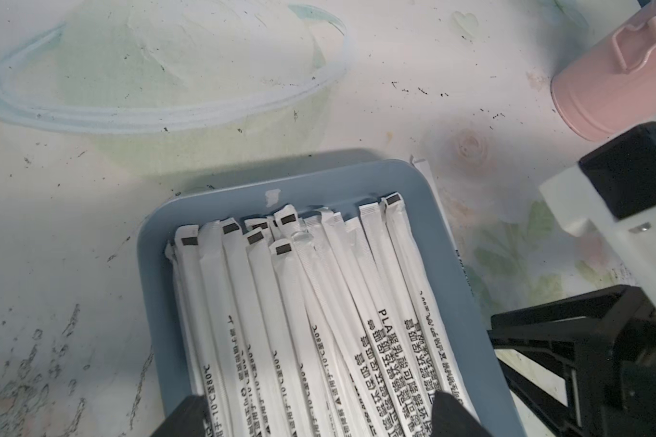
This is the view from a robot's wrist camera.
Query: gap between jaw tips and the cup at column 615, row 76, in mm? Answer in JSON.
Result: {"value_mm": 402}
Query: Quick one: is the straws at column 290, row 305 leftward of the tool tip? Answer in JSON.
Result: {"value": true}
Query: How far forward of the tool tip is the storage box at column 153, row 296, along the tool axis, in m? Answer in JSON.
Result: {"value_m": 0.078}
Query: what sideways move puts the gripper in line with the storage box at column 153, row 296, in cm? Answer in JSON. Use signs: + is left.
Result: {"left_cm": 9.0}
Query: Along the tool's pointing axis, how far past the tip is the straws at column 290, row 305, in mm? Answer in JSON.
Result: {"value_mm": 92}
